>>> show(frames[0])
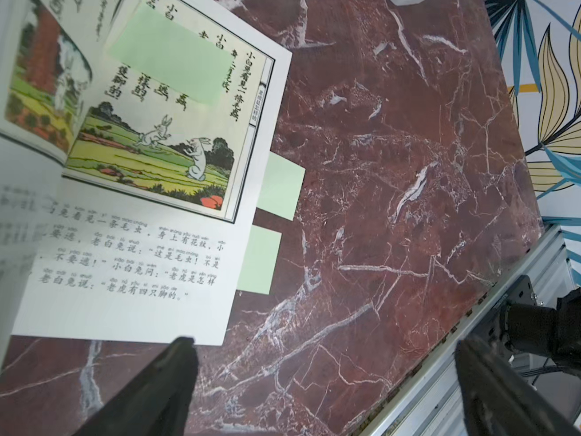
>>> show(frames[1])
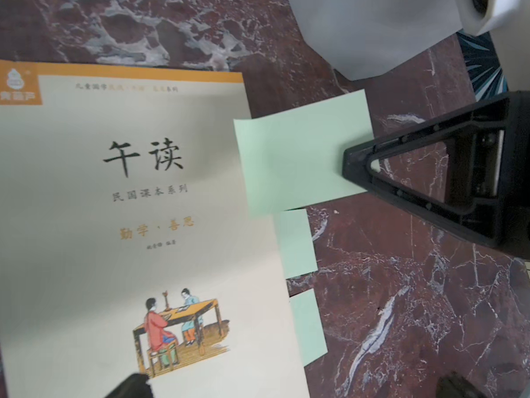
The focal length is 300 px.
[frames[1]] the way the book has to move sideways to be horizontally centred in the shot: right.
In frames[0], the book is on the left.
